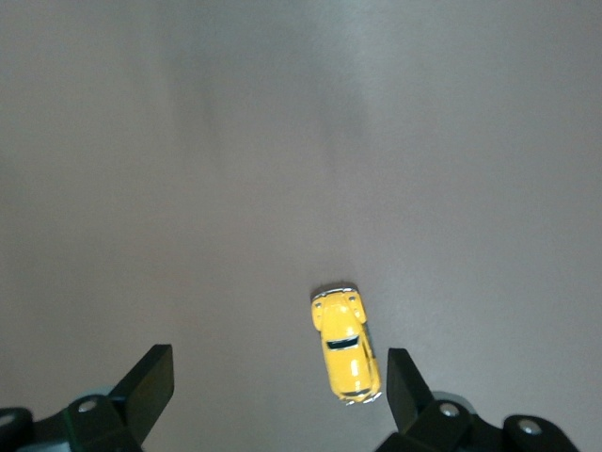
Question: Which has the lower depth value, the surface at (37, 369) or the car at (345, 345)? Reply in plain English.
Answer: Of the surface at (37, 369) and the car at (345, 345), the lower depth value goes to the car at (345, 345).

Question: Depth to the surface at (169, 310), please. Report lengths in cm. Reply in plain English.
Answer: Measured from the camera, the surface at (169, 310) is 36.8 cm away.

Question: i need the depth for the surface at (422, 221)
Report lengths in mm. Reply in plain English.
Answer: The depth of the surface at (422, 221) is 323 mm.

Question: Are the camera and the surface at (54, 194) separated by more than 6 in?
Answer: Yes

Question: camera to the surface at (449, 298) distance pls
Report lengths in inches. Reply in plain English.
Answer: Along the camera's viewing axis, the surface at (449, 298) is 13.1 in out.

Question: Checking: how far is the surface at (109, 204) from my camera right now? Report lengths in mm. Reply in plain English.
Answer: The estimated depth of the surface at (109, 204) from the camera is 357 mm.

